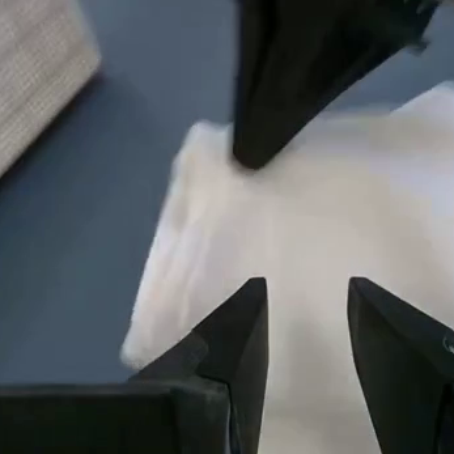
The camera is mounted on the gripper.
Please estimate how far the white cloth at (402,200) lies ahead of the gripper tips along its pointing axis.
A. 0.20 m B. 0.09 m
B

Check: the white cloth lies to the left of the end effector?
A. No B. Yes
A

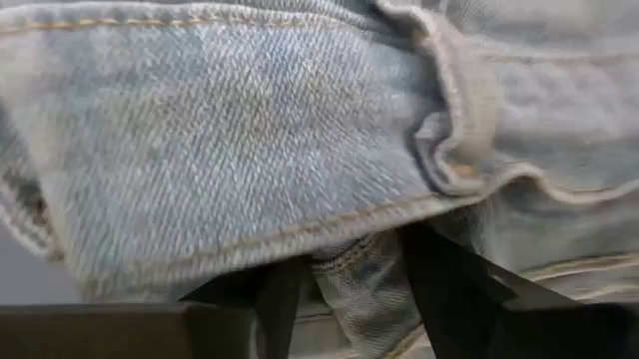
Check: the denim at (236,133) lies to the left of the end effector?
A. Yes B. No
A

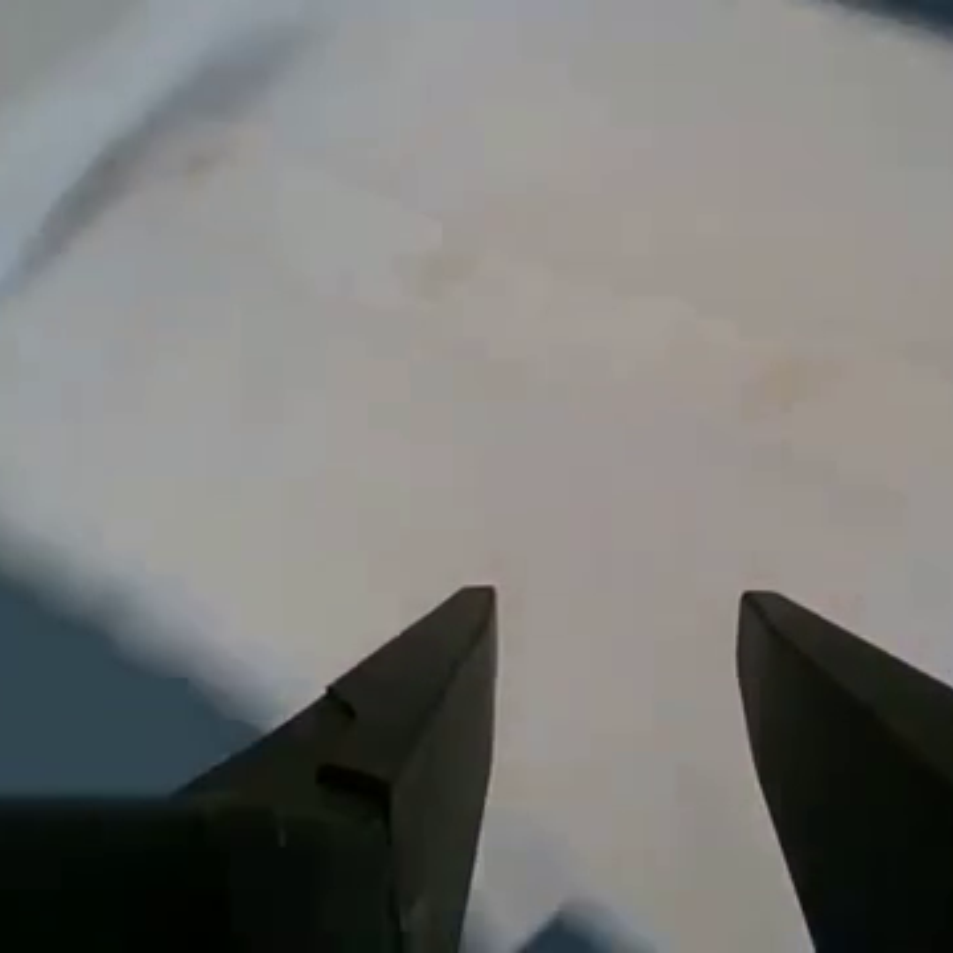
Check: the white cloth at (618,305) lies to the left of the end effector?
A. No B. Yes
A

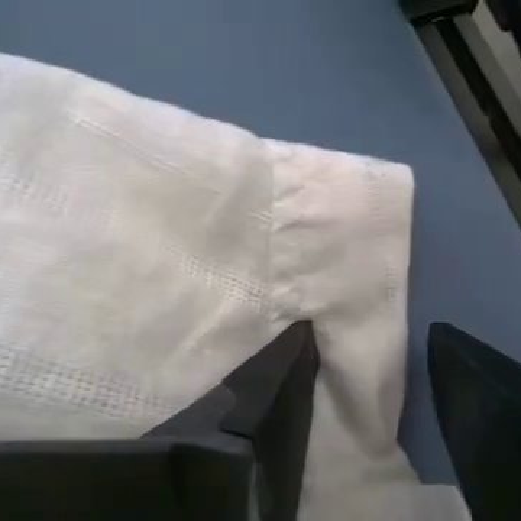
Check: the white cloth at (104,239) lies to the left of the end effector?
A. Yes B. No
A

